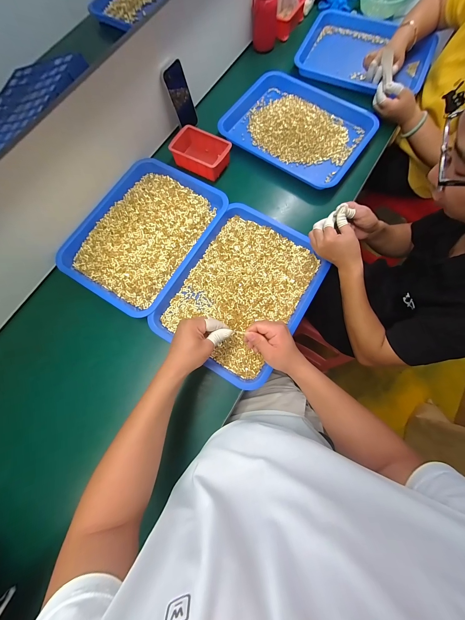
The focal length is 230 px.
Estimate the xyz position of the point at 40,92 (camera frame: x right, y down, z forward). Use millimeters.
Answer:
(-531, -604, 628)

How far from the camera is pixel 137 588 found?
21.1 cm

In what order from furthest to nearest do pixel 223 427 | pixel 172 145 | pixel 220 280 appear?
pixel 172 145, pixel 220 280, pixel 223 427

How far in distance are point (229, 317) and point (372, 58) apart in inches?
33.45

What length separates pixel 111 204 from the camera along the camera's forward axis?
0.601 metres

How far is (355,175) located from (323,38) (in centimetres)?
55.2

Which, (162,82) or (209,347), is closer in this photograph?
(209,347)

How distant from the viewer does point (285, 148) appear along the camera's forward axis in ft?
2.086

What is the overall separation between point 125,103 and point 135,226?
12.18 inches

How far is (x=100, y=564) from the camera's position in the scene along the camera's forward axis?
264 mm

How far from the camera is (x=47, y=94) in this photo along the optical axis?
24.35 inches

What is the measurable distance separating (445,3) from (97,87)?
3.186 ft

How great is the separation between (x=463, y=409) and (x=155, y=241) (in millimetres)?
1567

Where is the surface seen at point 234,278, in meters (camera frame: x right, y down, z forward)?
(0.005, -0.076, 0.540)

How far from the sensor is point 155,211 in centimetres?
58.8

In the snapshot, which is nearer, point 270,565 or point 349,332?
point 270,565

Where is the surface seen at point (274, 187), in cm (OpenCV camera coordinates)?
(12.4, -36.0, 66.6)

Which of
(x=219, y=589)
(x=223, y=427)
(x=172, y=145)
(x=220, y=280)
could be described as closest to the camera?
(x=219, y=589)

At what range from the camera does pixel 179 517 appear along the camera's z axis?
30.5 cm

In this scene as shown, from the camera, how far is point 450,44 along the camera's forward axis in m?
0.636

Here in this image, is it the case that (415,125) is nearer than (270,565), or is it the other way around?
(270,565)

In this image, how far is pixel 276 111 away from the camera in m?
0.644

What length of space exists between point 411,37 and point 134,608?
1290 millimetres
